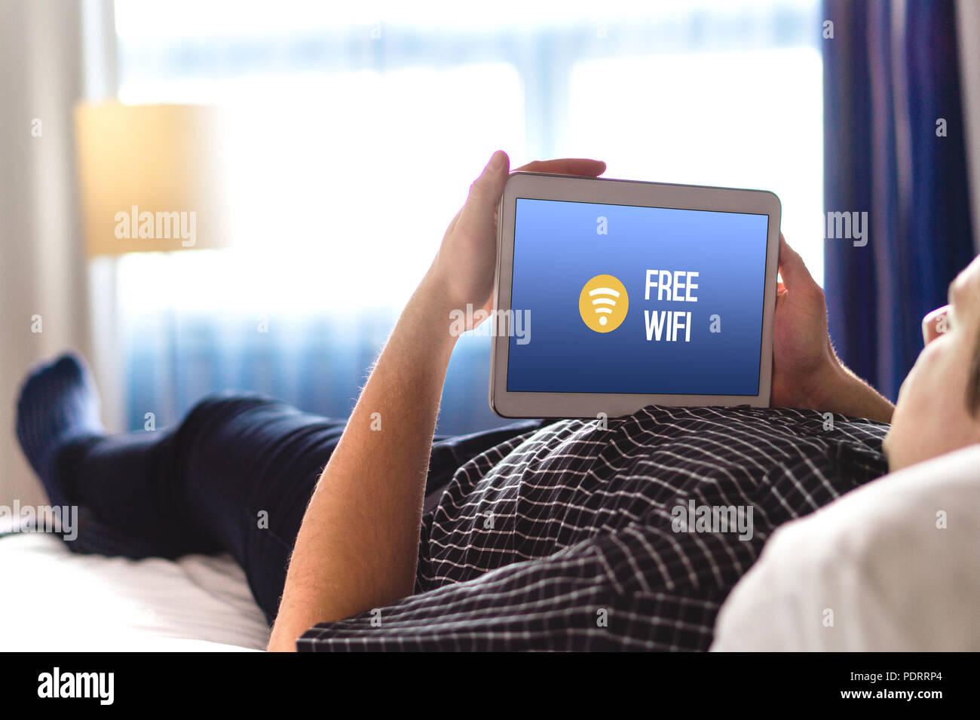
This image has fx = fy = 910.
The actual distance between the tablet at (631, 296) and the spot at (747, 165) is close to 1.3m.
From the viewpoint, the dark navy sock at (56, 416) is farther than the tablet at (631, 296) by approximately 0.6m.
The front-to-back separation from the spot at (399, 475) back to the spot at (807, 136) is 1.2m.
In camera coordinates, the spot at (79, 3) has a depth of 2.1m.
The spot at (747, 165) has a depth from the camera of 2.0m.
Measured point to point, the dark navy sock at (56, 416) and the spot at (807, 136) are 1.6m apart.
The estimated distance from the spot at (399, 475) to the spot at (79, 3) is 1.8m.
